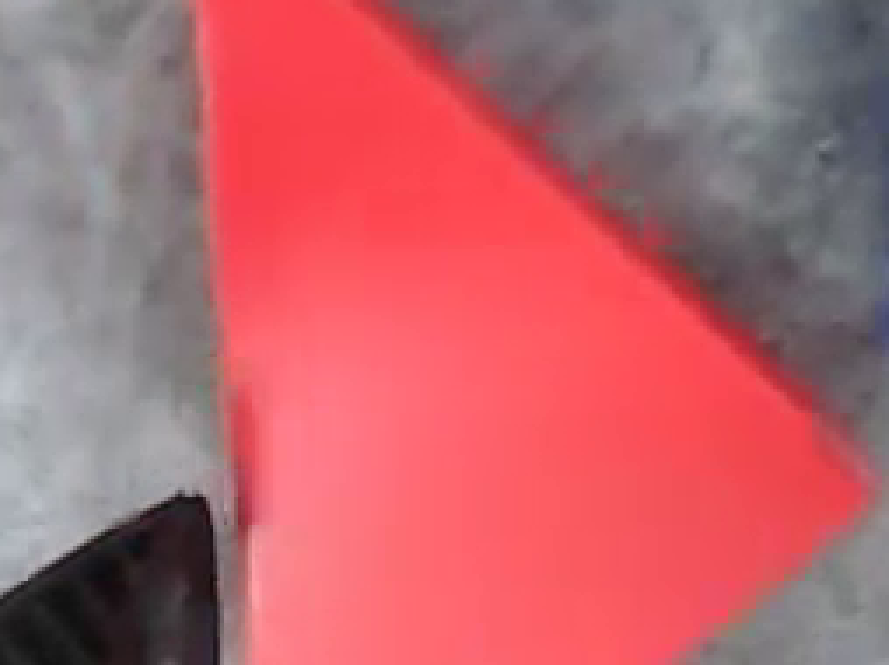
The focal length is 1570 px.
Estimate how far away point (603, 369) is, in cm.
10.8
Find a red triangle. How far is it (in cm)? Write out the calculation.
Location: (523, 474)
Edge pixels: (228, 400), (758, 353)
Apparent size = √((758 − 228)² + (400 − 353)²) = 532 px
Real size ≈ 3.7 cm
Depth = focal length × real size ÷ apparent size = 1570 × 3.7 ÷ 532 = 10.9 cm
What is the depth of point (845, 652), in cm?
13.5
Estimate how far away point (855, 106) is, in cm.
11.1
